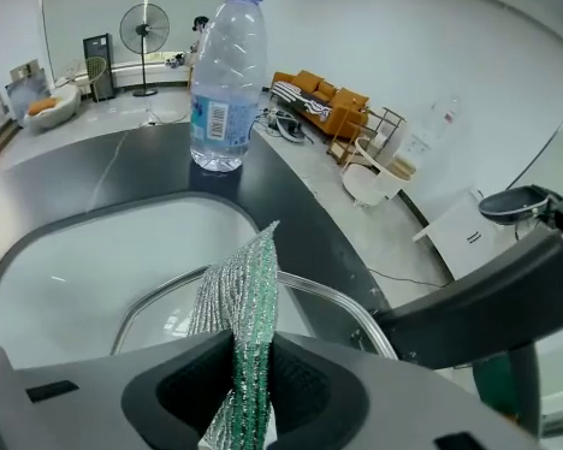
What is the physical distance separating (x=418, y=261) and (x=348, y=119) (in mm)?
1733

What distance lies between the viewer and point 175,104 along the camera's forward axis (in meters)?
2.00

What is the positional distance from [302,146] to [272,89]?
5.345 ft

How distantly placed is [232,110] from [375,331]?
0.711 ft

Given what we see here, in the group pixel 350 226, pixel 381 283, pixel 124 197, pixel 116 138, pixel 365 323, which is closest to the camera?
pixel 365 323

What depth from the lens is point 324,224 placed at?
21.0 cm

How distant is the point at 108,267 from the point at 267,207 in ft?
0.60

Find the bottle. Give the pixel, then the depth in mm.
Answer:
[225,80], 129 mm

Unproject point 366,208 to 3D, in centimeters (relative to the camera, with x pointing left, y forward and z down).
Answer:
(-82.5, 172.7, -16.4)

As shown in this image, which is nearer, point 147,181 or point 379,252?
point 147,181

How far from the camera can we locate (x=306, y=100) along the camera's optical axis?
2.33m

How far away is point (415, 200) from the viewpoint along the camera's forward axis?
2.04 m

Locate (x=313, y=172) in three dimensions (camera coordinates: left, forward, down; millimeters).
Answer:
(-322, 1798, -520)

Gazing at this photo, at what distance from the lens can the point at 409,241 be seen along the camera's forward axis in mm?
1672

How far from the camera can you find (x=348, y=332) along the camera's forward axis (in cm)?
13.4

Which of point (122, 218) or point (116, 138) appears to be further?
point (116, 138)

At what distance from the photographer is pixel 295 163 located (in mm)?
1808

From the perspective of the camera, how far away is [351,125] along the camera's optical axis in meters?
2.02
